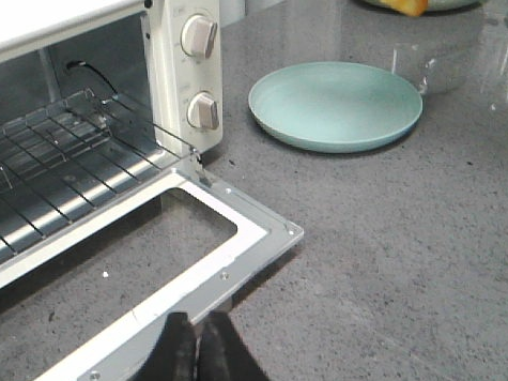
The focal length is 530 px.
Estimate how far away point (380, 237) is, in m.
0.473
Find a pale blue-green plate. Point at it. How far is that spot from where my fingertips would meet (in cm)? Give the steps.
Where the fingertips would meet: at (195, 350), depth ≈ 11.6 cm
Pale blue-green plate: at (326, 106), depth ≈ 65.1 cm
Ahead = object depth - fingertip depth = 65.1 - 11.6 = 53.5 cm
Right of the fingertips ≈ 16.0 cm
Down from the fingertips ≈ -14.9 cm
Distance = sqrt(ahead^2 + right^2 + down^2) = sqrt(53.5^2 + 16.0^2 + (-14.9)^2) = 57.8 cm
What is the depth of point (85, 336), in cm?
40.4
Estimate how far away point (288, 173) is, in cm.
55.5
